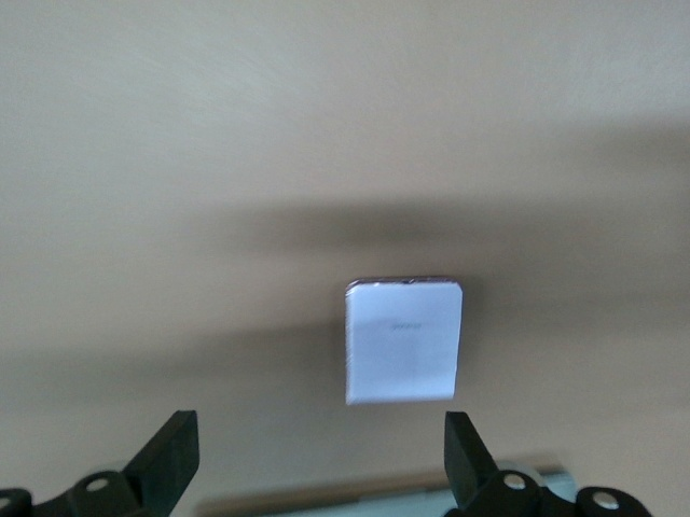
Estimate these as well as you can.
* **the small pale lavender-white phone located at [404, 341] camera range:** 26 cm
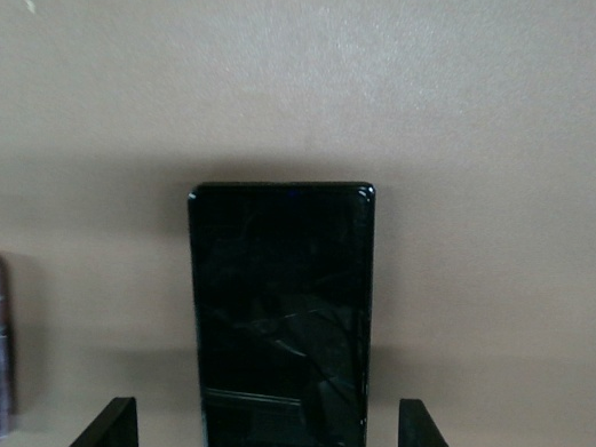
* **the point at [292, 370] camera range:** 17 cm
